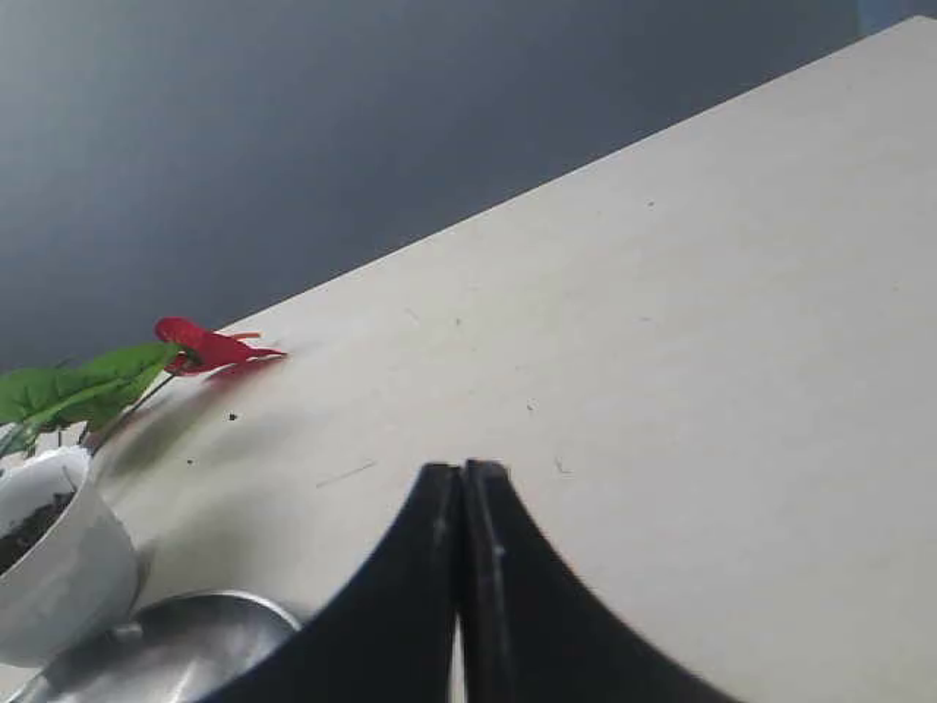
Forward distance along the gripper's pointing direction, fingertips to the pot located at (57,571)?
In the gripper's forward direction, the gap from the tips to the pot measures 219 mm.

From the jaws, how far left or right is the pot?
The left/right gap between the gripper fingers and the pot measures 215 mm left.

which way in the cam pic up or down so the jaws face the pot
In my own camera frame, to point at the pot I have to go down.

